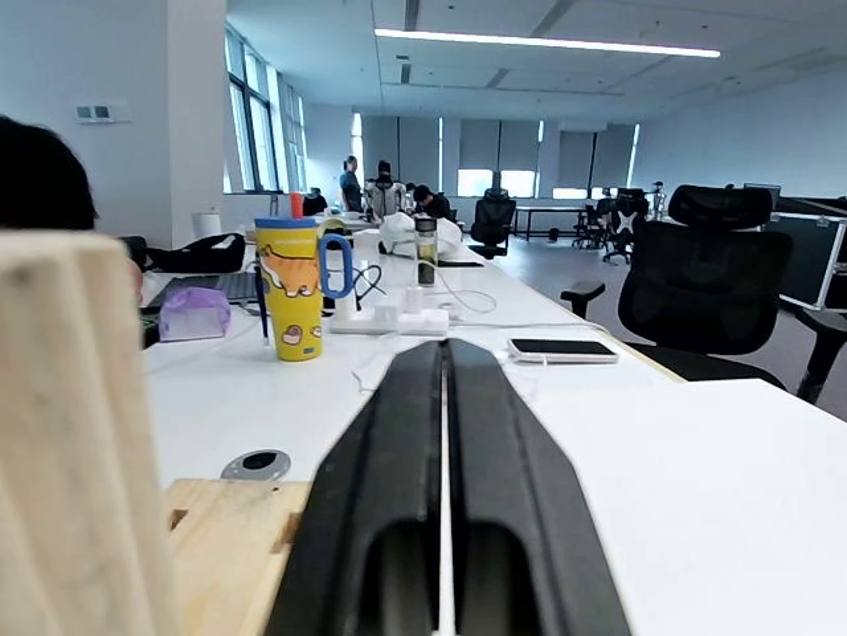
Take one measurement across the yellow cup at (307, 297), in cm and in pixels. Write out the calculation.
True size ≈ 20.5 cm
Edge pixels: (302, 219), (311, 358)
Size in pixels = √((311 − 302)² + (358 − 219)²) = 139 px
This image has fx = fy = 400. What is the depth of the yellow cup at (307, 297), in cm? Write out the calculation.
Distance from the camera = focal length × true size ÷ size in pixels = 400 × 20.5 ÷ 139 = 59.0 cm
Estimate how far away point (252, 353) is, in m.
0.635
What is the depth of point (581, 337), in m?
0.712
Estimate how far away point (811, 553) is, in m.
0.277
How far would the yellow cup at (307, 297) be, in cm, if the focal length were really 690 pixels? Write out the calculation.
Distance from the camera = focal length × true size ÷ size in pixels = 690 × 20.5 ÷ 139 = 101.8 cm
